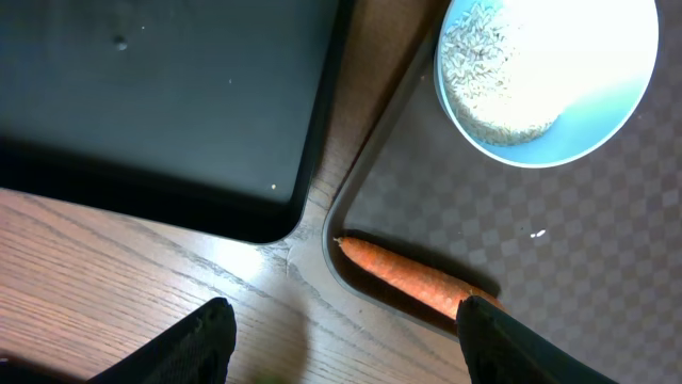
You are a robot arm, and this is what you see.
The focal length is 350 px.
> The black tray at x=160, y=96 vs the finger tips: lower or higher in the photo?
higher
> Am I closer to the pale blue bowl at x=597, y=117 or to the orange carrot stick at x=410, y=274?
the orange carrot stick
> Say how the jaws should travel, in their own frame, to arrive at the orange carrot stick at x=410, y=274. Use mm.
right by 46 mm; down by 82 mm; forward by 117 mm
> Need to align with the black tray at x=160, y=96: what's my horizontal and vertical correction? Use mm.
left by 116 mm; up by 31 mm
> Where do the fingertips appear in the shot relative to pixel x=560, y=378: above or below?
above
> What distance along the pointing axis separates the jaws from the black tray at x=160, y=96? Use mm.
about 152 mm
